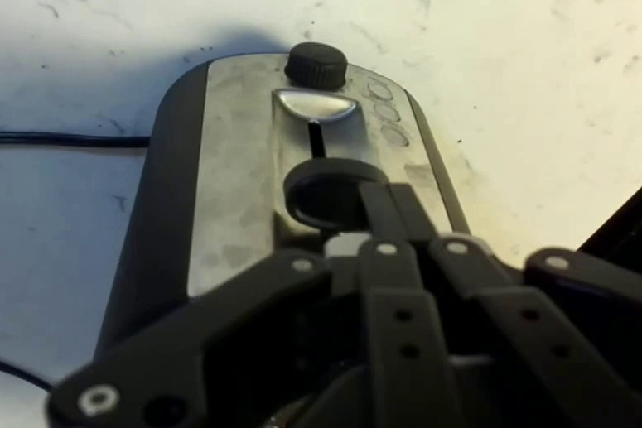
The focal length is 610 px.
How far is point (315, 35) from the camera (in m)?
0.314
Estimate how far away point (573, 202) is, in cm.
37.9
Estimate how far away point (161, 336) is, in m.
0.100
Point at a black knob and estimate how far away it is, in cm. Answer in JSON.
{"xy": [316, 69], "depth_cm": 27.0}
